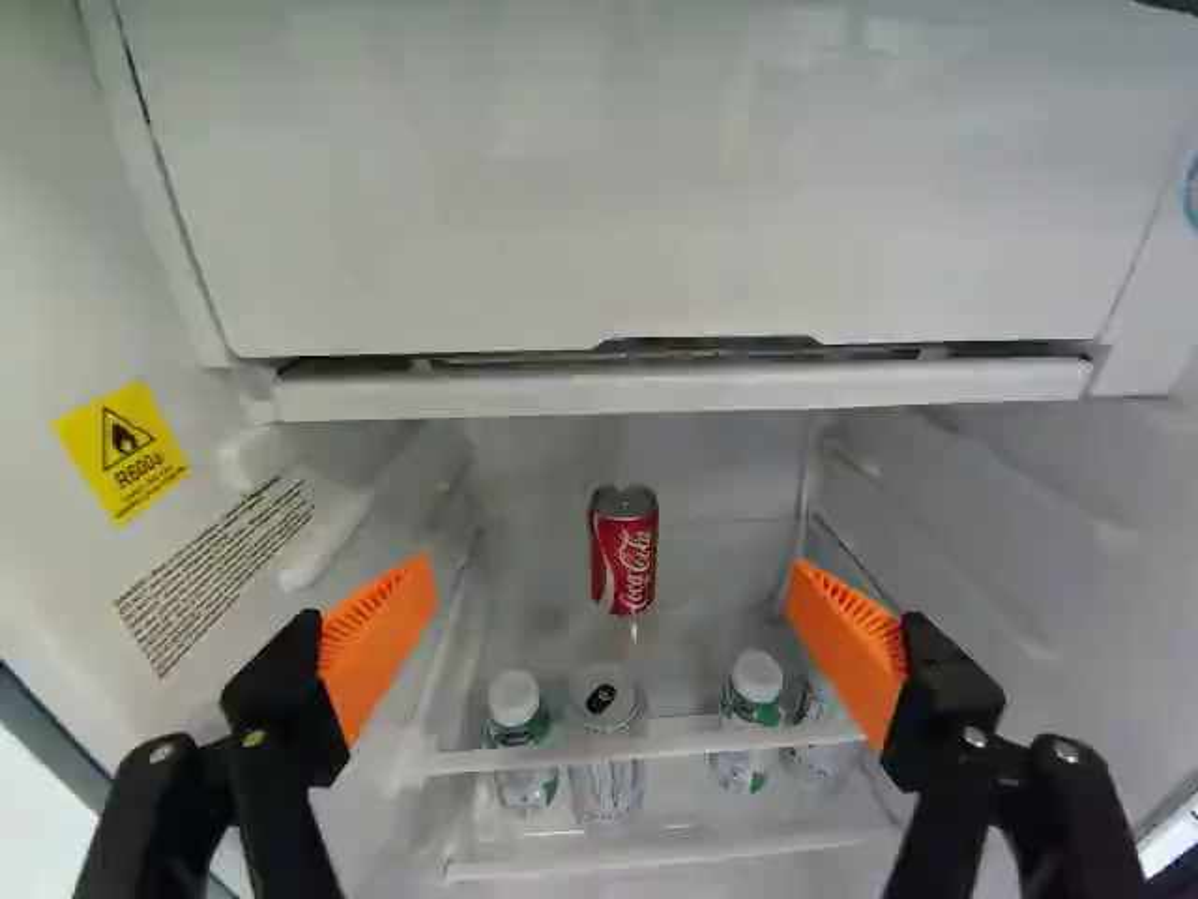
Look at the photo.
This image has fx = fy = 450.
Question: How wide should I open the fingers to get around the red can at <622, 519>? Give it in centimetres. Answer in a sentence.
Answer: The physical width of the red can at <622, 519> comes out to 5.4cm.

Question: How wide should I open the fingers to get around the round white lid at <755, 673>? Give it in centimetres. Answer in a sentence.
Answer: The physical width of the round white lid at <755, 673> comes out to 4.0cm.

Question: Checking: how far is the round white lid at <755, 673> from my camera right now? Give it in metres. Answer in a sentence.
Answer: From the lens, the round white lid at <755, 673> is about 0.371m away.

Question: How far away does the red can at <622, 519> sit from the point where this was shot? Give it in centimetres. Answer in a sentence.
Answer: Measured from the camera, the red can at <622, 519> is 36.8cm away.

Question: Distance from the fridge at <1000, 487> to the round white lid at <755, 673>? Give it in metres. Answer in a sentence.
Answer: The real-world distance between the round white lid at <755, 673> and the fridge at <1000, 487> is approximately 0.223m.

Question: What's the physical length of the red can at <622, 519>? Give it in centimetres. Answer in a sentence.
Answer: The longest measurement of the red can at <622, 519> is around 10.8cm.

